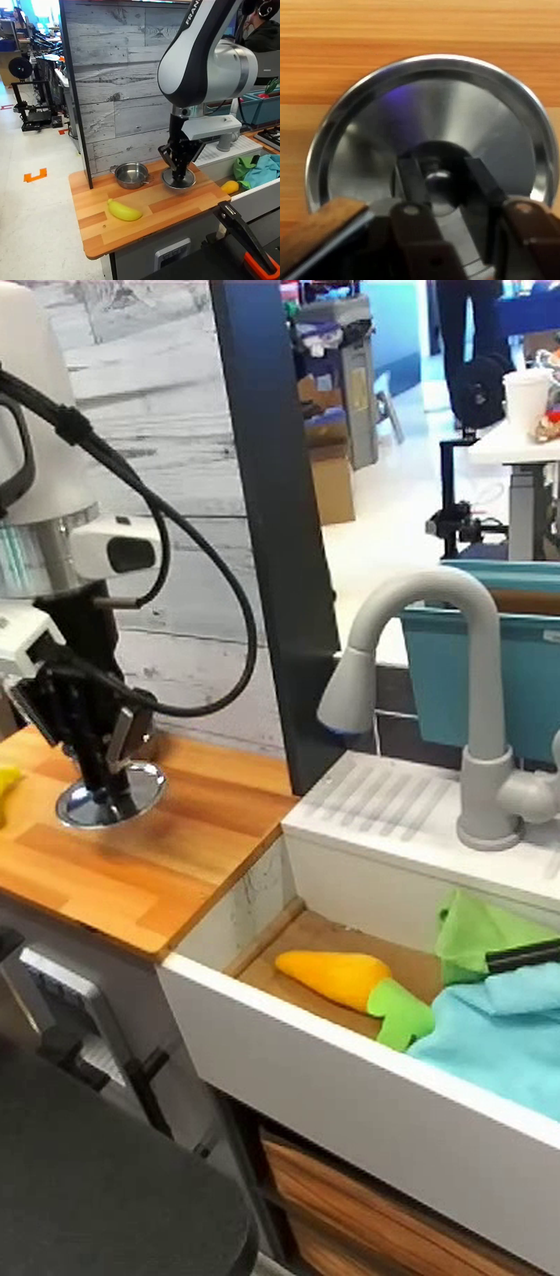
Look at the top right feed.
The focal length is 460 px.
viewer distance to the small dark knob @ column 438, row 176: 17.0 centimetres
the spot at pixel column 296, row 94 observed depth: 20.9 centimetres
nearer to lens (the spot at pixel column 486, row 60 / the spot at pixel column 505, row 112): the spot at pixel column 505, row 112
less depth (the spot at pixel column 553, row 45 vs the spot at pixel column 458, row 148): the spot at pixel column 458, row 148
